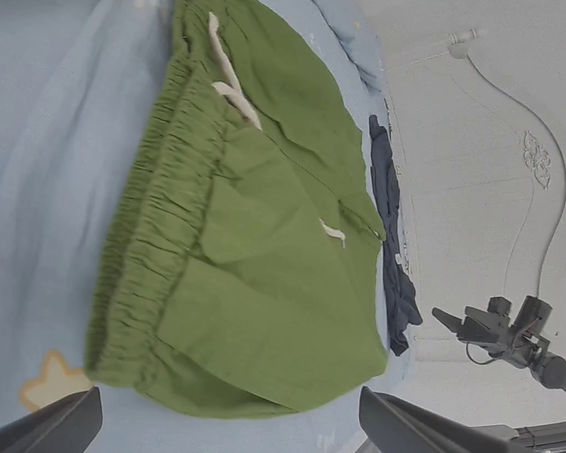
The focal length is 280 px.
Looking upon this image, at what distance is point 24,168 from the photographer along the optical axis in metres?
0.087

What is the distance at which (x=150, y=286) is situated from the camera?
4.14 inches

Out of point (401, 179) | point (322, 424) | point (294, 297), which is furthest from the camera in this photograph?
point (401, 179)

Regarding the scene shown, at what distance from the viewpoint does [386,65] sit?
1326mm

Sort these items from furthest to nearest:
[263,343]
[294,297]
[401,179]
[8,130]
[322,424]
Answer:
[401,179] → [322,424] → [294,297] → [263,343] → [8,130]

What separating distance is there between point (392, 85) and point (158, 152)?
4.754 feet

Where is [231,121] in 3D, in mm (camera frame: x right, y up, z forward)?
(-28, 61, 157)

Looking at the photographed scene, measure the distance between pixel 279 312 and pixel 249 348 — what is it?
0.029 metres

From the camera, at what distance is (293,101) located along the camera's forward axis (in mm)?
275

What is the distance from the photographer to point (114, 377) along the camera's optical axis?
90 millimetres

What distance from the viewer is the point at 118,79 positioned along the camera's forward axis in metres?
0.134

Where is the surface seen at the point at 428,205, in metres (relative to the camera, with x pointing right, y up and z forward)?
(0.554, 0.088, 1.049)

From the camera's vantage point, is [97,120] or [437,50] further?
[437,50]

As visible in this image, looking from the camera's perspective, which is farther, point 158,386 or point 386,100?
point 386,100

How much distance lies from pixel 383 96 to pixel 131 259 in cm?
136.6

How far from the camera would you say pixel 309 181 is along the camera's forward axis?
287mm

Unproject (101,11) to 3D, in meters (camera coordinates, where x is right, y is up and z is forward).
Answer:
(-0.099, 0.132, 0.124)

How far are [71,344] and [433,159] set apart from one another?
1.250 meters

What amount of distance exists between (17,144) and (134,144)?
6.3cm

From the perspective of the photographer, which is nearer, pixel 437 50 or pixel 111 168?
pixel 111 168

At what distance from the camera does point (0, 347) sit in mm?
66

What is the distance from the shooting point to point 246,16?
0.651 ft

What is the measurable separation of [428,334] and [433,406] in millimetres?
243
